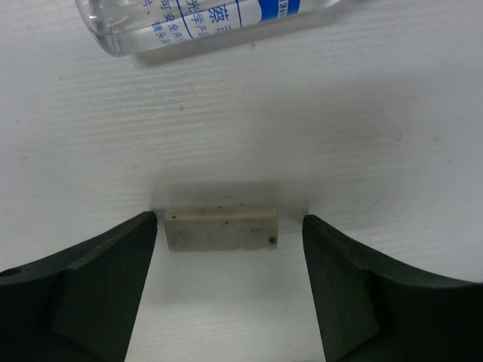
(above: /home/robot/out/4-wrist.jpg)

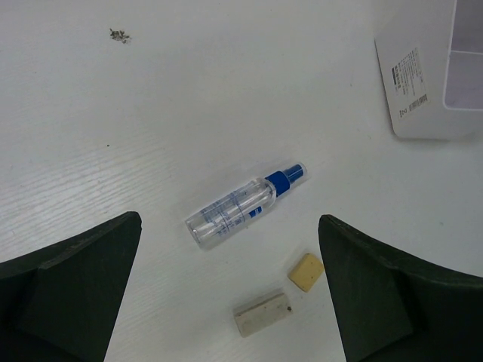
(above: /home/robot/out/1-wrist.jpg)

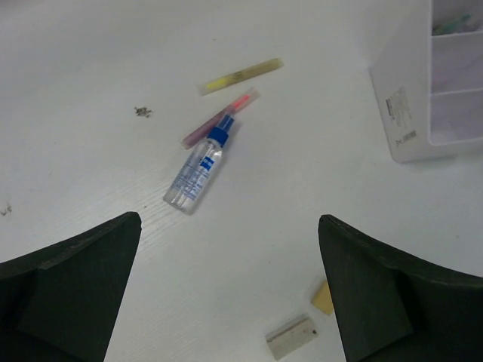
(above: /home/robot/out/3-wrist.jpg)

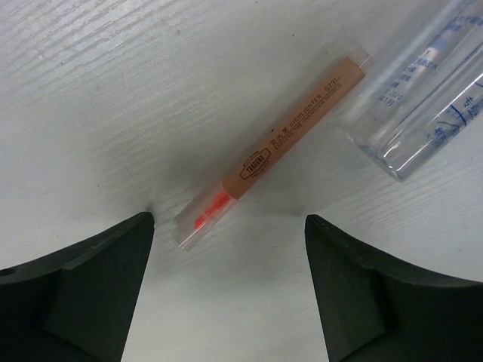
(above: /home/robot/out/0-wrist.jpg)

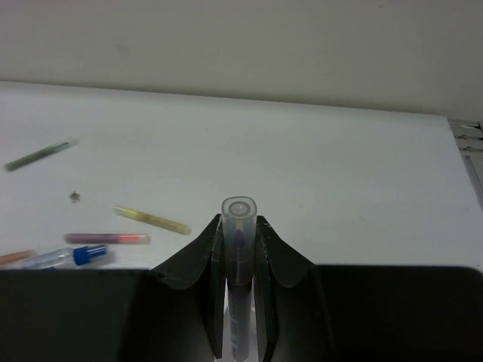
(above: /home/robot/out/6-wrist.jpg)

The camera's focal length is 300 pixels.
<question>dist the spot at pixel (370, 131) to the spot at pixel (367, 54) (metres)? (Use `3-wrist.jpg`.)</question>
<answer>roughly 0.115 metres</answer>
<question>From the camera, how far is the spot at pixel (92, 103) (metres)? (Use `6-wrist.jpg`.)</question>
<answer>roughly 0.584 metres</answer>
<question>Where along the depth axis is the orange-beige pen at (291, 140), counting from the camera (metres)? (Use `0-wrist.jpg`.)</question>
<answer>roughly 0.130 metres</answer>
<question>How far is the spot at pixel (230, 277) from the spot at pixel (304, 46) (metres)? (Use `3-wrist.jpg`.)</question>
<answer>roughly 0.320 metres</answer>
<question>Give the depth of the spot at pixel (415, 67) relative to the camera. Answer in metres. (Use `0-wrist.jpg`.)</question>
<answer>roughly 0.112 metres</answer>
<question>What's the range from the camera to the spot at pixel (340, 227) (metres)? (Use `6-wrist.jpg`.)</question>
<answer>roughly 0.417 metres</answer>
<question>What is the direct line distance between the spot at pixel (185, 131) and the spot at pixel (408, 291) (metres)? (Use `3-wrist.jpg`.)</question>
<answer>roughly 0.334 metres</answer>
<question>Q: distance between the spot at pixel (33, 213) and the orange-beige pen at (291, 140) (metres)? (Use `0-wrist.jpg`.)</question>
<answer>roughly 0.129 metres</answer>
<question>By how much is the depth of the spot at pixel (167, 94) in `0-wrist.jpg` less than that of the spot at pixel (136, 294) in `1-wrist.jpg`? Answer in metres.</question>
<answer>0.145 metres</answer>
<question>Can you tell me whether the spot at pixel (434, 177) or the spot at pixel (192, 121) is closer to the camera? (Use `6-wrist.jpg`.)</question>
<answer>the spot at pixel (434, 177)</answer>
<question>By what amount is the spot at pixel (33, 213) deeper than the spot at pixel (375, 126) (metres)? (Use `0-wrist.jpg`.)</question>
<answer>roughly 0.025 metres</answer>
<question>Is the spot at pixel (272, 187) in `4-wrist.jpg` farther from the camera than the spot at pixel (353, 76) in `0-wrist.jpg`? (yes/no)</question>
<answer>yes</answer>
